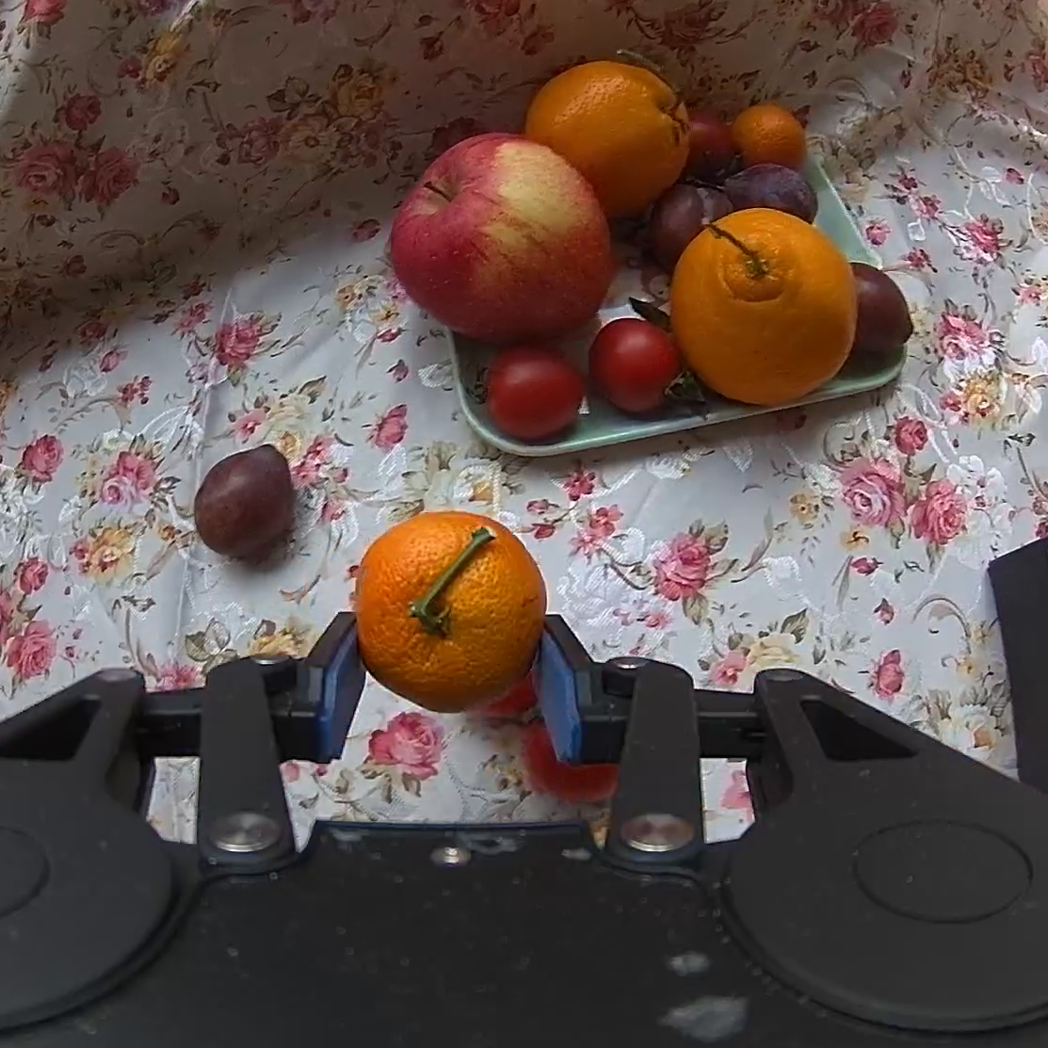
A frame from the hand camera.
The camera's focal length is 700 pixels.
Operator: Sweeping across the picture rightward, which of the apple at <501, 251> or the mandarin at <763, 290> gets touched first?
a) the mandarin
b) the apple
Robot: b) the apple
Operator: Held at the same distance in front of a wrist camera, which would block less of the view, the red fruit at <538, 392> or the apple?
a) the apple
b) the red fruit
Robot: b) the red fruit
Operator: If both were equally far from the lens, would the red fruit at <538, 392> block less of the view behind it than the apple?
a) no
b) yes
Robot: b) yes
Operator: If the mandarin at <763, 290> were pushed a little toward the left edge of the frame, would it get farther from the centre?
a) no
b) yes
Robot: a) no
